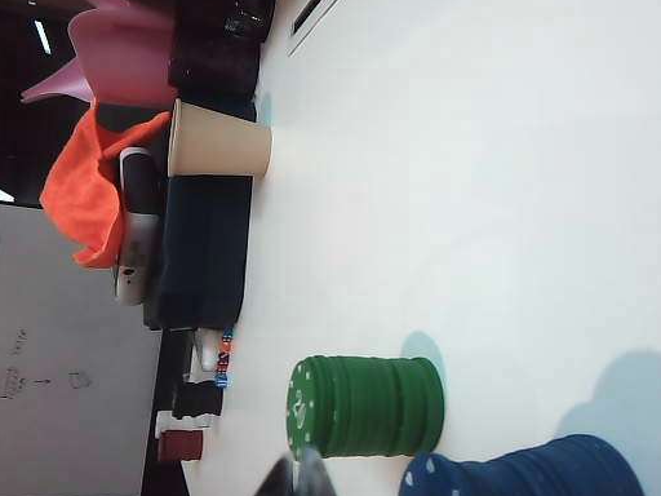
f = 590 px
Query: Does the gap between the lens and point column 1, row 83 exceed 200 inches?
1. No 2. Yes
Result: 1. No
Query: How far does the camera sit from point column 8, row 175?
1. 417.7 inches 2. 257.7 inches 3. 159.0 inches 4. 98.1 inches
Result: 4. 98.1 inches
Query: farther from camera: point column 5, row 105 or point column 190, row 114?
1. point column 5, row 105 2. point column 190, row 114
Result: 1. point column 5, row 105
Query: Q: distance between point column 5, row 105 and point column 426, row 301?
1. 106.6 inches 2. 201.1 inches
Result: 1. 106.6 inches
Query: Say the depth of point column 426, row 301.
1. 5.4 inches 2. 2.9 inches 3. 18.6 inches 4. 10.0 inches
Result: 4. 10.0 inches
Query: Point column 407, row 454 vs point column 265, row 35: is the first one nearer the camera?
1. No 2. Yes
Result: 2. Yes
